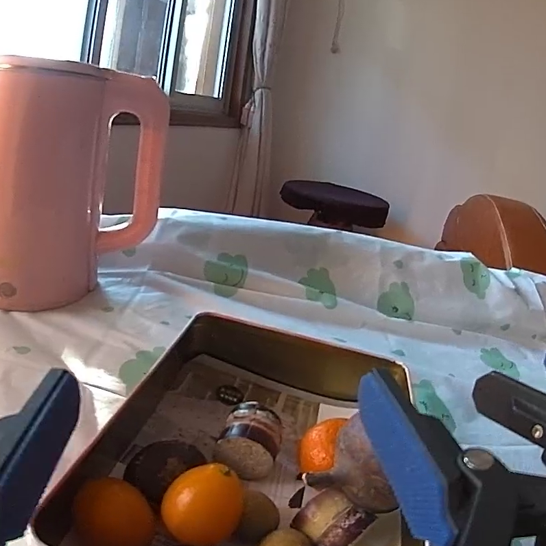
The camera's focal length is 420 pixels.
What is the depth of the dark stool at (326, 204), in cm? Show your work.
Physical size: about 57.9 cm
Edges: (279, 197), (388, 214)
Size in pixels = sqrt((388 - 279)^2 + (214 - 197)^2) = 110 px
Distance = focal length * physical size / size in pixels = 420 * 57.9 / 110 = 221.1 cm
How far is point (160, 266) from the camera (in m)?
0.429
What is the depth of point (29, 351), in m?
0.278
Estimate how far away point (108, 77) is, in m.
0.321
